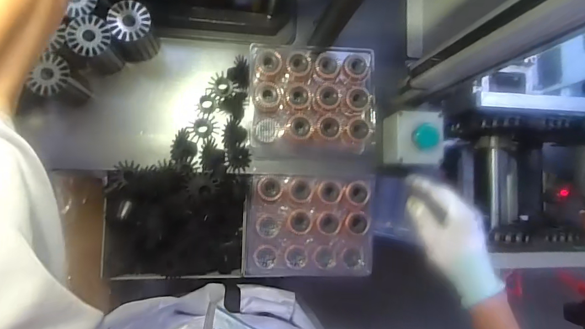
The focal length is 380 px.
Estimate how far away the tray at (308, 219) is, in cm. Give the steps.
Edge pixels: (243, 225), (371, 225)
True size ~ 19.9 cm
Size in the image = 371 - 243 = 128 px
Depth = focal length * true size / size in the image = 380 * 19.9 / 128 = 59.1 cm
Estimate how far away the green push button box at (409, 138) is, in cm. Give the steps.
Edge pixels: (382, 138), (443, 138)
True size ~ 9.6 cm
Size in the image = 443 - 382 = 61 px
Depth = focal length * true size / size in the image = 380 * 9.6 / 61 = 59.8 cm
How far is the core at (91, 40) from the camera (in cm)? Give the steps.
Edge pixels: (80, 16), (106, 75)
True size ~ 8.9 cm
Size in the image = sqrt((106 - 80)**2 + (75 - 16)**2) = 64 px
Depth = focal length * true size / size in the image = 380 * 8.9 / 64 = 52.8 cm
